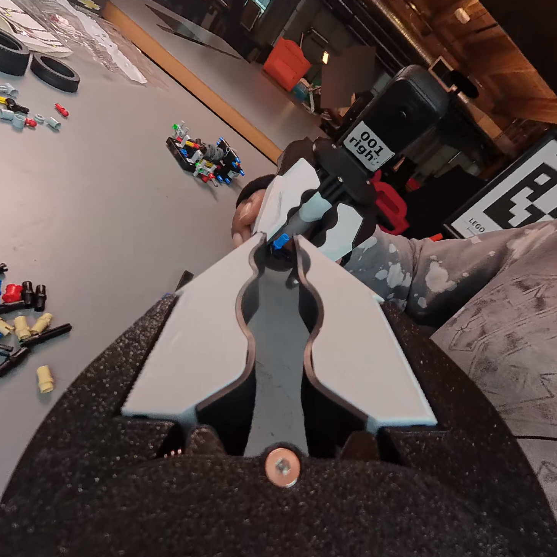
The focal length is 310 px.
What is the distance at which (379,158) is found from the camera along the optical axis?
0.263 m

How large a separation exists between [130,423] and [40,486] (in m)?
0.016

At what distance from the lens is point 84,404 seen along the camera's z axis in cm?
6.6

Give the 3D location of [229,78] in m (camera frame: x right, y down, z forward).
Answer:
(-0.138, -0.568, 0.849)

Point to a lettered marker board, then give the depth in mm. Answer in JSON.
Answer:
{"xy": [546, 204], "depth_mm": 659}

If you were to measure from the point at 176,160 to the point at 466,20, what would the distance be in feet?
20.988

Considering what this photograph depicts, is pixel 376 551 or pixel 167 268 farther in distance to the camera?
pixel 167 268

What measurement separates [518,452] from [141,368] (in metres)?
0.080

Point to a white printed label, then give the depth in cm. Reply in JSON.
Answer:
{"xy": [368, 145], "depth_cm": 25.9}

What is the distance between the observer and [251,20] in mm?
4262

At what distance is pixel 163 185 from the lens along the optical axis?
1.098 feet

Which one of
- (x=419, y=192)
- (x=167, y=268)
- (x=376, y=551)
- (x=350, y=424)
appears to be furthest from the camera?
(x=419, y=192)

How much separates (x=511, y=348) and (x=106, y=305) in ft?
1.003

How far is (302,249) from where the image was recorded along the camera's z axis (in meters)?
0.121

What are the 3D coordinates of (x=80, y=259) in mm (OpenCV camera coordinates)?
(-135, -14, 210)

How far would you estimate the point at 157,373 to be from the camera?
7.2cm

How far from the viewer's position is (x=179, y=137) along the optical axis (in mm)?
425

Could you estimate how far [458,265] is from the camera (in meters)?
0.387

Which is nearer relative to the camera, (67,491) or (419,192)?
(67,491)
